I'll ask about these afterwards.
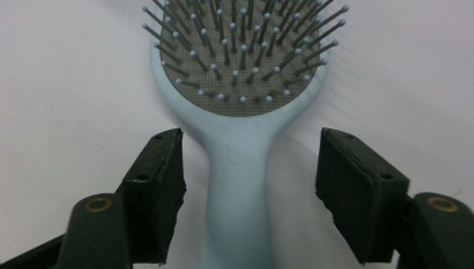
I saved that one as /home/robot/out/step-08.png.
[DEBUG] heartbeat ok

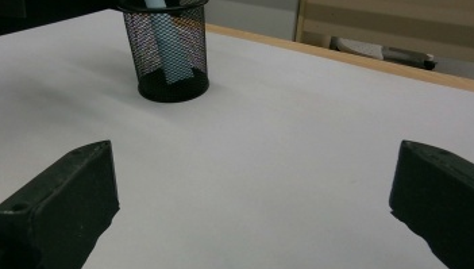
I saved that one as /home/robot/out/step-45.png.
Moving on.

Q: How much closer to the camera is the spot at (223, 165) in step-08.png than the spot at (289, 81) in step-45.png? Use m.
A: 0.256m
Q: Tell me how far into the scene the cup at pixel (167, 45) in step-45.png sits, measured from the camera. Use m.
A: About 0.281m
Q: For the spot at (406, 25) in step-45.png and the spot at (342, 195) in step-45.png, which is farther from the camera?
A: The spot at (406, 25) in step-45.png
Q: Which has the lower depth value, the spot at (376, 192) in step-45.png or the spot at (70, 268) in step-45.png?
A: The spot at (70, 268) in step-45.png
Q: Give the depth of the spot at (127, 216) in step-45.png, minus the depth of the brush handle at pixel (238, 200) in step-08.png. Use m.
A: 0.107m
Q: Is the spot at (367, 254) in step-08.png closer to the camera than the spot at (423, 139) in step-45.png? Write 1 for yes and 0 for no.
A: 1
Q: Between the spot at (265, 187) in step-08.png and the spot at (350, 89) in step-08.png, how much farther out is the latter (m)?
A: About 0.039m
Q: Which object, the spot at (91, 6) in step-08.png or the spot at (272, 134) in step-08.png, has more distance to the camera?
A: The spot at (91, 6) in step-08.png
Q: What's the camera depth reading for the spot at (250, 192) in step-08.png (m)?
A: About 0.091m
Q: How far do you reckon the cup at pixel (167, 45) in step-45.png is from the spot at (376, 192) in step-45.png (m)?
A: About 0.222m
